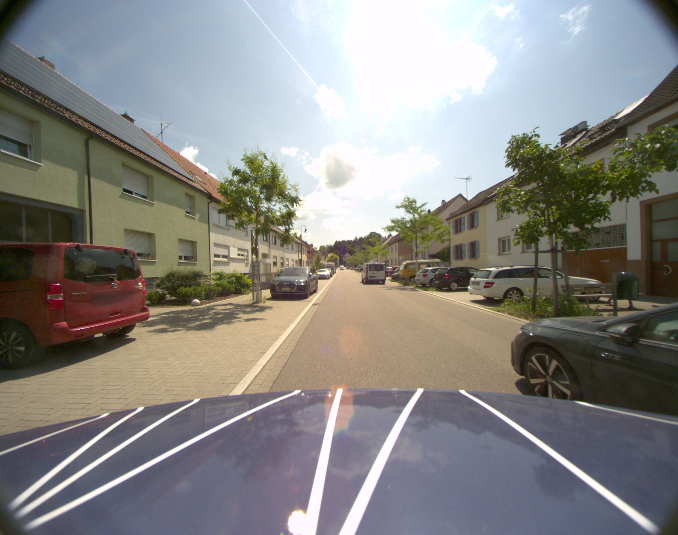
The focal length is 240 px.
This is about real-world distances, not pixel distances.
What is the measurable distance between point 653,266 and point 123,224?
73.6 ft

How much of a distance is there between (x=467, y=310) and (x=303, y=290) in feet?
23.1

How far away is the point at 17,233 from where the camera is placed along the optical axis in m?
7.28

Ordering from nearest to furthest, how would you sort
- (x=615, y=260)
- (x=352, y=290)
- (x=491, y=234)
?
(x=615, y=260), (x=352, y=290), (x=491, y=234)

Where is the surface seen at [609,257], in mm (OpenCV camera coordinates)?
(12854, -586, 11388)

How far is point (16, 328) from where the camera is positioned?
3.39 meters

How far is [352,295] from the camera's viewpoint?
554 inches

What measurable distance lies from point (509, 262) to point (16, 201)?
83.1ft

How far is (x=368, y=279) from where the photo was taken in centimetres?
2062

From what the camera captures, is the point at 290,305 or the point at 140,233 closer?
the point at 290,305

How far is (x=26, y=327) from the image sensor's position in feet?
11.1

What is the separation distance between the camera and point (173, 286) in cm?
1075

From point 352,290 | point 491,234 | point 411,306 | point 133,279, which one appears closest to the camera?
point 133,279

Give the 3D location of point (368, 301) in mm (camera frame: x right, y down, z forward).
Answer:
(1371, 1522, 11406)

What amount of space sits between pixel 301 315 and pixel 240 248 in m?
16.2

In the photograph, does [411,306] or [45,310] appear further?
[411,306]

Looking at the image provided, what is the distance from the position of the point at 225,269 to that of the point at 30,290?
16428mm

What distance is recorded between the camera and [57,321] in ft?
11.7

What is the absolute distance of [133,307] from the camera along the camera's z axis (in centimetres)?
486

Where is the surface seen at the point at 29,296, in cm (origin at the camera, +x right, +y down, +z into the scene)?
(-444, 37, 340)

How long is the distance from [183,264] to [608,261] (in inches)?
881

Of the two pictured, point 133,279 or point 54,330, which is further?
point 133,279

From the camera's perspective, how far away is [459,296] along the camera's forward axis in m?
12.8
